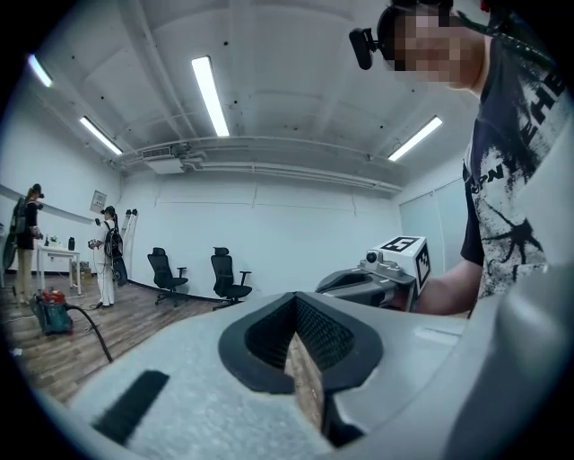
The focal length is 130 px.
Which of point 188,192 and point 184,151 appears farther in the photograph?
point 188,192

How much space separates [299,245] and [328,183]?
1746 mm

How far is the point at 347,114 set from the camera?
2186 millimetres

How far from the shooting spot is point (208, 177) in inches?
114.27

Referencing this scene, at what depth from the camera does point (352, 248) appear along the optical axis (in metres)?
3.06

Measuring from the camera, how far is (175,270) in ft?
7.88

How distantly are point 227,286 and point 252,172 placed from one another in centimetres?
228.4

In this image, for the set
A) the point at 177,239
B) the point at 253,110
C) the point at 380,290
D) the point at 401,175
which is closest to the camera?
the point at 380,290

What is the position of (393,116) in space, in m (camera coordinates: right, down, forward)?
(2.095, -2.301, 1.935)

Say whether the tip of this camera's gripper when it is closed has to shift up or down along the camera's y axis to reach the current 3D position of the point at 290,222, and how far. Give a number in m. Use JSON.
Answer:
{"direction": "up", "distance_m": 0.168}

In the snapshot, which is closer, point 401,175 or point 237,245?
point 237,245

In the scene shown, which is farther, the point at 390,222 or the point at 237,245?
the point at 390,222

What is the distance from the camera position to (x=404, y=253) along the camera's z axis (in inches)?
5.93

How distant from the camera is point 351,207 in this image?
326.9 cm

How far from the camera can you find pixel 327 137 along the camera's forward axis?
2.85 m

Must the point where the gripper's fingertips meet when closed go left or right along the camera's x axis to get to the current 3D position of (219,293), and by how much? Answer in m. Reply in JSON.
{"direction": "left", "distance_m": 1.252}

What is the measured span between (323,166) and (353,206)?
4.122 ft

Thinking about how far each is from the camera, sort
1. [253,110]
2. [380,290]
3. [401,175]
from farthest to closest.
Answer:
1. [401,175]
2. [253,110]
3. [380,290]

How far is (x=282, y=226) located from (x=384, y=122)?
3229mm

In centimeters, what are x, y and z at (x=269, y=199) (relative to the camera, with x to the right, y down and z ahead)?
(-50.2, -62.4, 300.4)

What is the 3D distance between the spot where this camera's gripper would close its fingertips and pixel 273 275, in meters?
2.78

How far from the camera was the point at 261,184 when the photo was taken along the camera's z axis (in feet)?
10.01

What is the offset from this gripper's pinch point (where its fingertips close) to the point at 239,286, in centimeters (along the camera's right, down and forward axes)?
(-97.4, 102.0, 217.9)

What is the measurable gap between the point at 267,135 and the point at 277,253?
8.995 feet

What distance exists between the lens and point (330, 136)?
9.235 ft

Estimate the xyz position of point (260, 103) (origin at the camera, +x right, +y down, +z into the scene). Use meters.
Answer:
(-0.594, -2.350, 2.020)

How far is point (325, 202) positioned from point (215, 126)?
2657mm
